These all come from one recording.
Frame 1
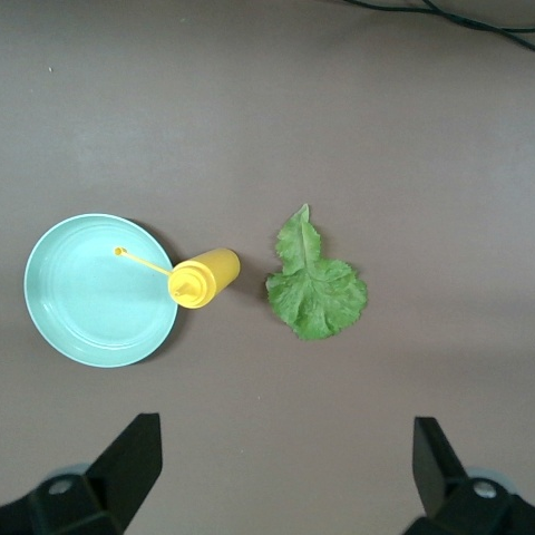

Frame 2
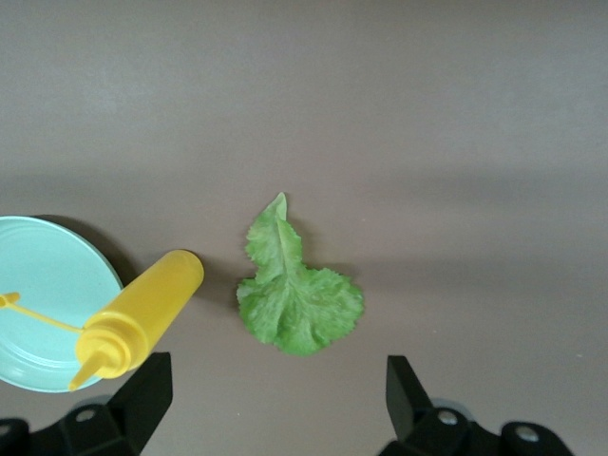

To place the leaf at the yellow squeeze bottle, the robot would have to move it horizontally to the left in the image.
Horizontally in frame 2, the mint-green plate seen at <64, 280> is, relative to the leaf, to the left.
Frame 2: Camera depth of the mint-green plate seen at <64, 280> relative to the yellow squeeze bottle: farther.
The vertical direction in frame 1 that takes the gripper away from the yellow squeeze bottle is down.
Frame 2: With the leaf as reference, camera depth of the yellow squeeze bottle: closer.
